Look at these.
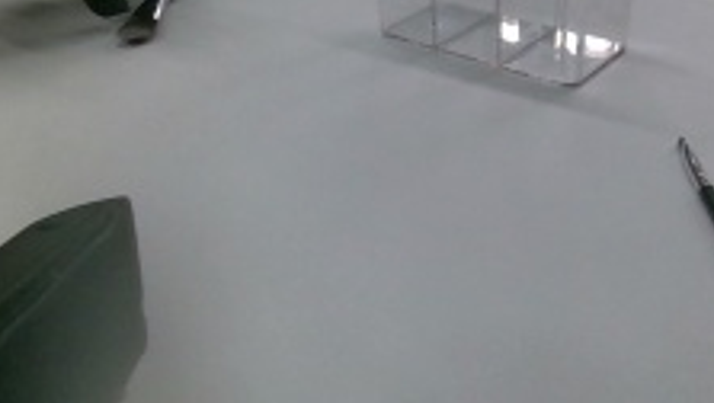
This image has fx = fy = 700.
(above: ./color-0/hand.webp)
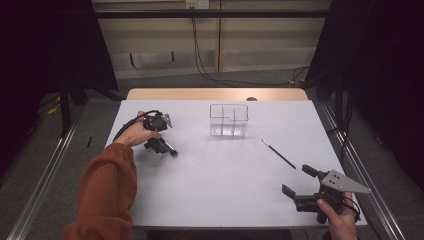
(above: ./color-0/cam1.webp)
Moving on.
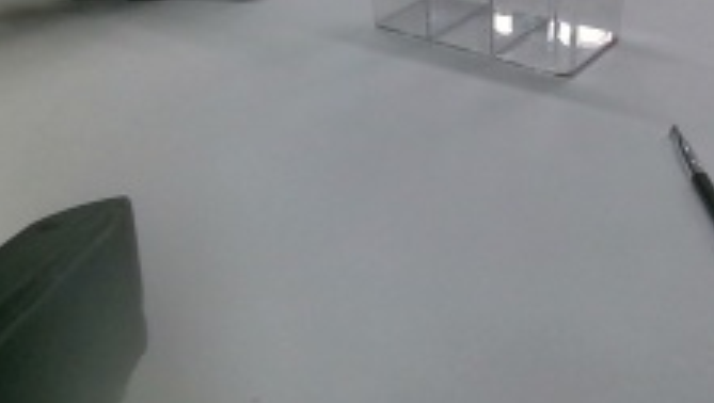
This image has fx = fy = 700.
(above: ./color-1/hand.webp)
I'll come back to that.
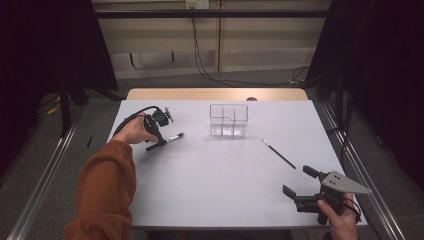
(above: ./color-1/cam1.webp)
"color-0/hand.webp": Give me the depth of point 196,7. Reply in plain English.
Approximately 46.7 cm.
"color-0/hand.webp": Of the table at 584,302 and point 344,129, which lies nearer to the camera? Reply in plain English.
The closer one is the table at 584,302.
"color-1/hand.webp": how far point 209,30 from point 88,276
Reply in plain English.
36.8 cm or so.
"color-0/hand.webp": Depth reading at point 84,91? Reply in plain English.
38.3 cm from the camera.
